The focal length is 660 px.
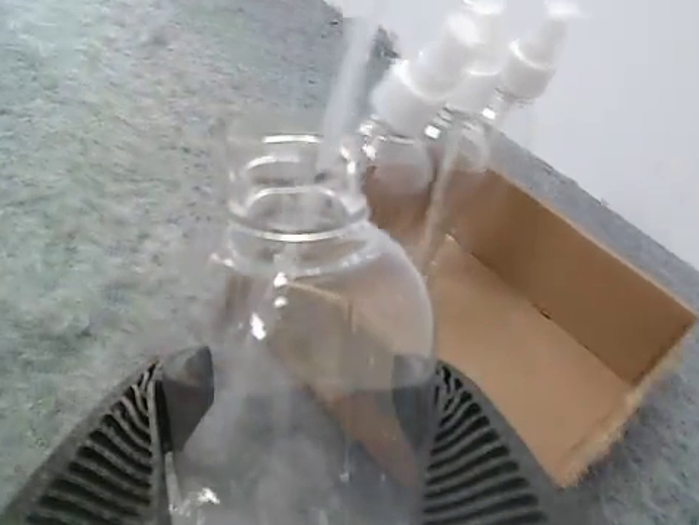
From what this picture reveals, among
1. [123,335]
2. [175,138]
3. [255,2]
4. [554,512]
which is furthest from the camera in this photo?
[255,2]

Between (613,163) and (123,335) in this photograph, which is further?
(613,163)

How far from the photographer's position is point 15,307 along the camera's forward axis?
271mm

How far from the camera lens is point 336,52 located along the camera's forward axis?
622 millimetres

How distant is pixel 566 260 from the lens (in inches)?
15.18

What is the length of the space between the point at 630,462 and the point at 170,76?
37.4cm

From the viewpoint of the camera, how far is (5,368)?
0.251 m

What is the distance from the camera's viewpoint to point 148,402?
4.37 inches

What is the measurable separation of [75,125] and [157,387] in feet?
0.999

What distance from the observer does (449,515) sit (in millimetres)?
91

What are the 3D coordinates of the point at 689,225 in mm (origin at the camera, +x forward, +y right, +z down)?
(505, 256, -29)

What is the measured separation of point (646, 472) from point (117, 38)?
0.435 meters

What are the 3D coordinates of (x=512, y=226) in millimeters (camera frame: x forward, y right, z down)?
(405, 99, -22)

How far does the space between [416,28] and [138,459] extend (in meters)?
0.617

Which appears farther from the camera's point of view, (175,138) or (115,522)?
(175,138)

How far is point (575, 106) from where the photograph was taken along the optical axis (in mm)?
551

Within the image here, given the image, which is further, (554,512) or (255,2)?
(255,2)

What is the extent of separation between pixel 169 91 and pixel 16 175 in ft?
0.475

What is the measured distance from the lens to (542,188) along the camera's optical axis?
0.560 m

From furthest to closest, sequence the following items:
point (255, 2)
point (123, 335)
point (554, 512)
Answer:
point (255, 2) > point (123, 335) > point (554, 512)

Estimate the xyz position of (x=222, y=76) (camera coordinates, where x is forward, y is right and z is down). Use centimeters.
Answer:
(49.0, -9.6, -14.0)

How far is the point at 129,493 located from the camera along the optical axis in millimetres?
95

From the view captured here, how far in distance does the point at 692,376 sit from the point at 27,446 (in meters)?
0.375
